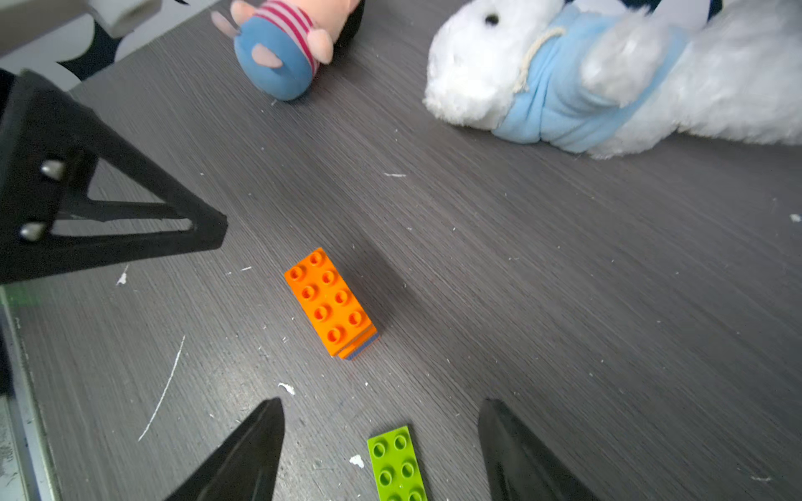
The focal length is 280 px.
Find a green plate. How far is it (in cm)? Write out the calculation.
Position in the image: (397, 464)
Edges: (374, 473), (417, 462)
Size in the image = √((417 - 374)² + (473 - 462)²) = 44 px
Physical size ≈ 3.1 cm
Distance from the camera = focal length · physical size / size in the image = 280 · 3.1 / 44 = 19.7 cm
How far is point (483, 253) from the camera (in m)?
0.25
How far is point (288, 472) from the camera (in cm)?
20.8
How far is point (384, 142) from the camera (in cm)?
31.0
